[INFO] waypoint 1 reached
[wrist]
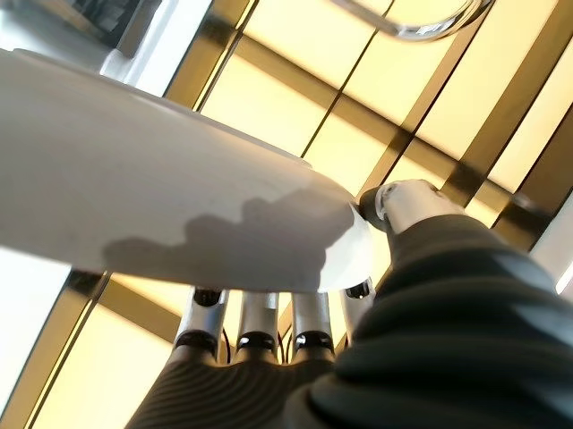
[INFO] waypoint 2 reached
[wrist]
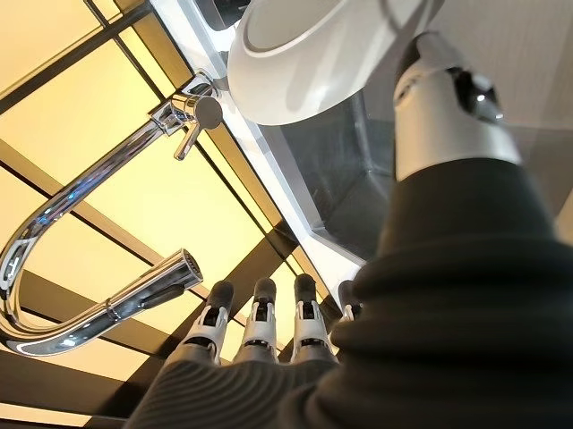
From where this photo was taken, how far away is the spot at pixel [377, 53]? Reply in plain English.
Approximately 6.0 in.
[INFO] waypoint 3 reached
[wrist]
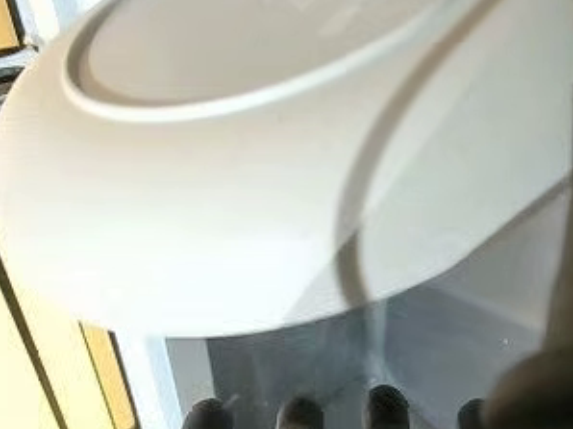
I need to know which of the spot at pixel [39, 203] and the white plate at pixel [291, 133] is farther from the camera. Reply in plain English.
My answer is the spot at pixel [39, 203].
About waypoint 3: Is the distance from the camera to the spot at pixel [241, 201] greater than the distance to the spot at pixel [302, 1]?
No.
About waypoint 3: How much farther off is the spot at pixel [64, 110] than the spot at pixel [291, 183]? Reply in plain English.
1.4 in, approximately.
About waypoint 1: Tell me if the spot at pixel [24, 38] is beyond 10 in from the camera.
Yes.
